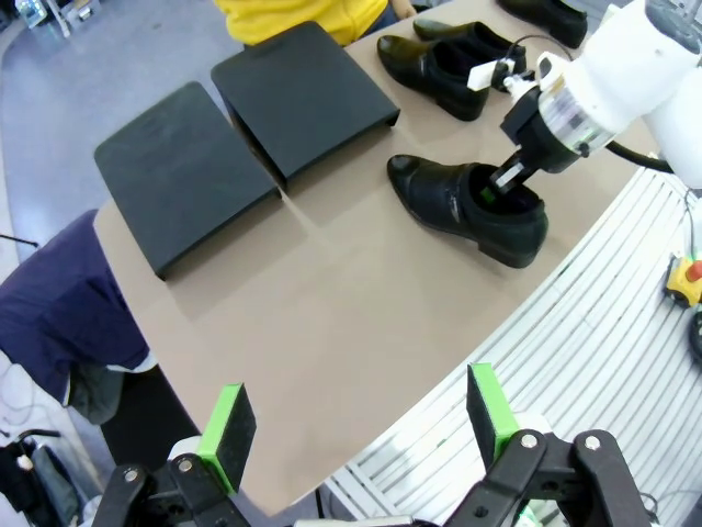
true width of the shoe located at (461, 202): 4.1 inches.
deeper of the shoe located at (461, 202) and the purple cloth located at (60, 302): The purple cloth.
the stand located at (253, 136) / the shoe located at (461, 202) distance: 12.6 inches.
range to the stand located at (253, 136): 22.3 inches.
